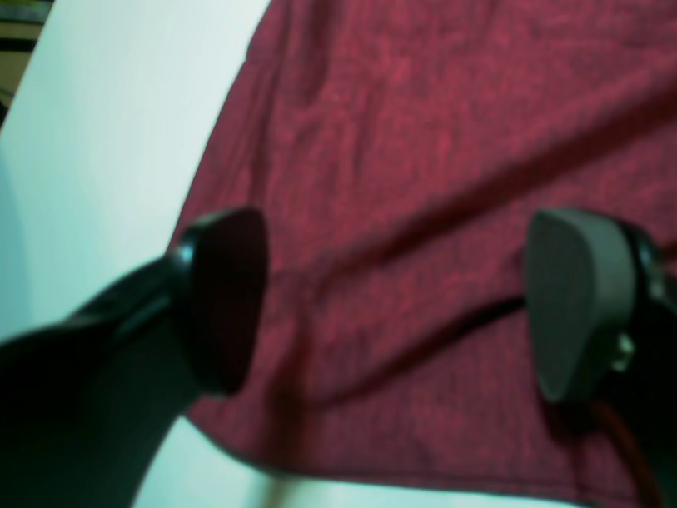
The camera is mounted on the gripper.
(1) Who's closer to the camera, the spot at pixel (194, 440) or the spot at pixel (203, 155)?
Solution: Pretty sure it's the spot at pixel (194, 440).
